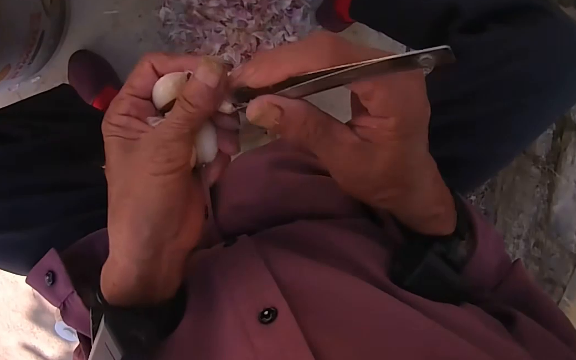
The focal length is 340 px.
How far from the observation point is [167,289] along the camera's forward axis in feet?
0.658

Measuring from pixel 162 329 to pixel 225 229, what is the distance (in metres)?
0.112

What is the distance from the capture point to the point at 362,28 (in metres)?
0.651

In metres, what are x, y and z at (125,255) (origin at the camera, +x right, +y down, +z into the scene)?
(-0.090, 0.042, 0.171)

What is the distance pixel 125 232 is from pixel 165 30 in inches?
20.53

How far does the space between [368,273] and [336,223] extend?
58 mm

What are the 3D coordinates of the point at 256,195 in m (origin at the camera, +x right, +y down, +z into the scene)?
(-0.028, 0.013, 0.304)

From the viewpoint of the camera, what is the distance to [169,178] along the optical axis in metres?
0.164

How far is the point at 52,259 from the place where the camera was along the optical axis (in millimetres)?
212

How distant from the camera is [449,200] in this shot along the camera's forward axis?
0.743 feet

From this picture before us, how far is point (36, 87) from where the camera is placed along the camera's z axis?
533mm

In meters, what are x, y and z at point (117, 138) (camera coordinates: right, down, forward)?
(-0.094, -0.025, 0.172)

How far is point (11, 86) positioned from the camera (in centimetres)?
50.0

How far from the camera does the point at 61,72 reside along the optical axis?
0.518 metres

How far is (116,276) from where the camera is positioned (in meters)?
0.177
